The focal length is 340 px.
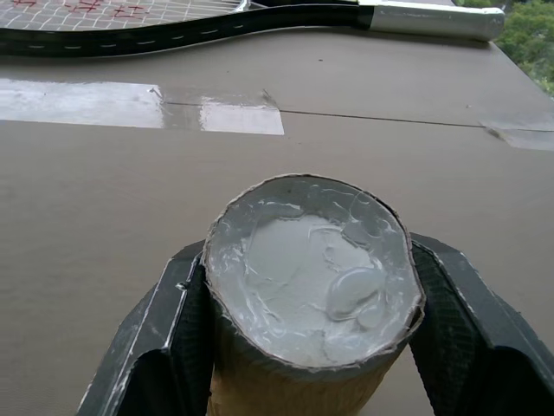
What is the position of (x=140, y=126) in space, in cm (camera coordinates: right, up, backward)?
(-8.9, 5.5, -22.9)

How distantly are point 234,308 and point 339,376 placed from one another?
0.083 feet

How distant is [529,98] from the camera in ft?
1.070

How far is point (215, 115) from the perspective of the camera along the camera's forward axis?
24.8 centimetres

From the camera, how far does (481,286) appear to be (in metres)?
0.068

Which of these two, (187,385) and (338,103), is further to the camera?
(338,103)

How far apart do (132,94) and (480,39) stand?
1.288 ft

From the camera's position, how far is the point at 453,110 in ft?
0.966

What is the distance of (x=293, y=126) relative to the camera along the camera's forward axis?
0.250m

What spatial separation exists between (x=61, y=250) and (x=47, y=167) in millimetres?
62

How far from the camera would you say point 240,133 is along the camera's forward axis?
0.779ft

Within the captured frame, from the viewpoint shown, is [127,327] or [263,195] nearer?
[127,327]

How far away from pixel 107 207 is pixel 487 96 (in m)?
0.341

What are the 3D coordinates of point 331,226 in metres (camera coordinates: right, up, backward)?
(0.015, -0.005, -0.088)

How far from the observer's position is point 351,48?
1.170 feet

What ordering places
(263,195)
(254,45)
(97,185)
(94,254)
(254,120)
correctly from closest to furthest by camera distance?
(263,195) → (94,254) → (97,185) → (254,120) → (254,45)

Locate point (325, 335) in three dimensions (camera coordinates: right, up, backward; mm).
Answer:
(11, -27, -71)

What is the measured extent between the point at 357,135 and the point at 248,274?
0.648 feet

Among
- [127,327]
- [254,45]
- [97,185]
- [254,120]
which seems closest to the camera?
[127,327]

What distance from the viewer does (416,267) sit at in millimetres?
85

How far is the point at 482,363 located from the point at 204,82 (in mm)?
268

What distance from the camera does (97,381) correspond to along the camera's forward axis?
57 mm

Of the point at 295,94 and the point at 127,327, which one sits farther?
the point at 295,94
